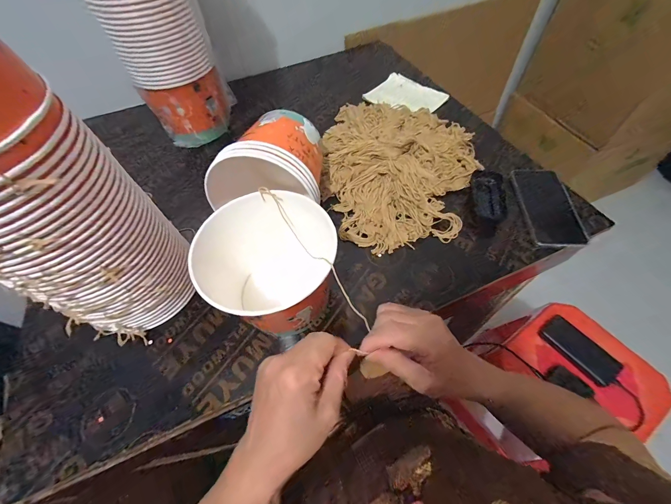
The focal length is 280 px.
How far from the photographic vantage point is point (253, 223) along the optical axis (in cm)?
37.3

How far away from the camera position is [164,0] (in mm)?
451

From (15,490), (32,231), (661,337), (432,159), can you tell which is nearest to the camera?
(32,231)

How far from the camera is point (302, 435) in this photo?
21.3 centimetres

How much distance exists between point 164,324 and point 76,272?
157mm

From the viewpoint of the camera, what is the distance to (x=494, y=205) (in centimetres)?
49.0

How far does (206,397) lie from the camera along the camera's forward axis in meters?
0.364

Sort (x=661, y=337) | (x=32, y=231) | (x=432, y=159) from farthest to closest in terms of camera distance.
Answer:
(x=661, y=337) → (x=432, y=159) → (x=32, y=231)

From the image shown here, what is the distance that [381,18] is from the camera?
83.2cm

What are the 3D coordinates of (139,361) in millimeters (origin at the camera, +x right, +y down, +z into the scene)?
(-274, 153, 397)

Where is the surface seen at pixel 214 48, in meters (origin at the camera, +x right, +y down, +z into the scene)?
(-0.286, -0.481, 0.673)

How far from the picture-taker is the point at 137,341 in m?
0.406

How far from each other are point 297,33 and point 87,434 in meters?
1.200

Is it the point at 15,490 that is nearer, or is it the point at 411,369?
the point at 411,369

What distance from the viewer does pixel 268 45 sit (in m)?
0.717

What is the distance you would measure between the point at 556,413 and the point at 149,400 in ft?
1.586

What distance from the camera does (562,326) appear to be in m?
0.713

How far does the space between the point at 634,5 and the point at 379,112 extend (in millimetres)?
542

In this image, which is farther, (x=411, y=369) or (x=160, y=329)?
(x=160, y=329)

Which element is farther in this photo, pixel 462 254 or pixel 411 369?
pixel 462 254

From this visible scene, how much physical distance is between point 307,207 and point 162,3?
0.426 m

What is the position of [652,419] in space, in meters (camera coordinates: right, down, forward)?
(0.669, 0.355, 0.600)
